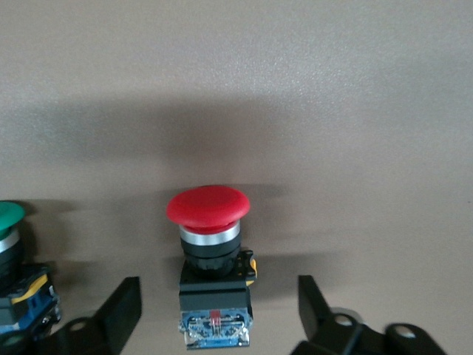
Input: Going straight to the red button at column 208, row 210 from the green-capped button at column 12, row 212, does the wrist move toward the image's right or left side?
Output: Right.
Input: If this image were rotated a full 360 degrees, on which side of the green-capped button at column 12, row 212 would the red button at column 208, row 210 be, left or right?
Output: Right.
